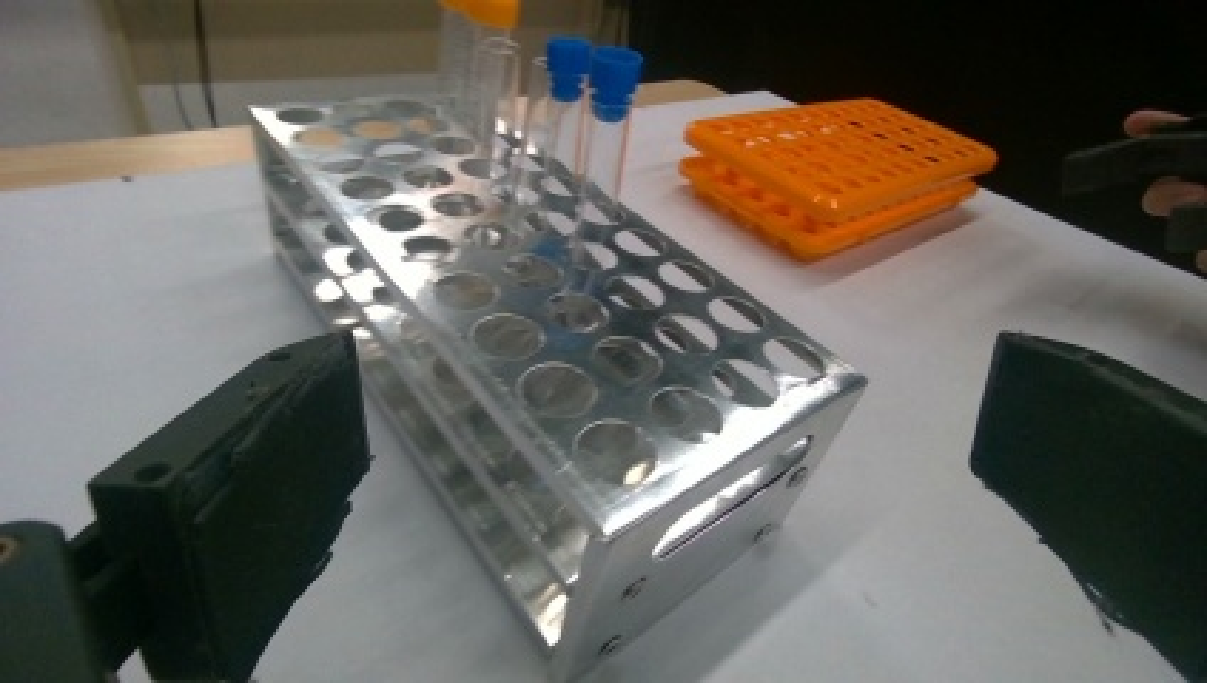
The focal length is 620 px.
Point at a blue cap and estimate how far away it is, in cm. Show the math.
Location: (613, 61)
Edges: (617, 49), (617, 120)
Apparent size = 120 − 49 = 71 px
Physical size ≈ 2.3 cm
Distance from the camera = focal length × physical size / apparent size = 620 × 2.3 / 71 = 20.1 cm
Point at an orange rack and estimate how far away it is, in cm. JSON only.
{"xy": [826, 172], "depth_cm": 39.1}
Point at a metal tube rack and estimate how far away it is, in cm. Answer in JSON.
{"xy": [619, 408], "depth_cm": 15.2}
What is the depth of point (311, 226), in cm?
25.1
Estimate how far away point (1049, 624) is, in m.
0.212
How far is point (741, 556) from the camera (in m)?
0.212
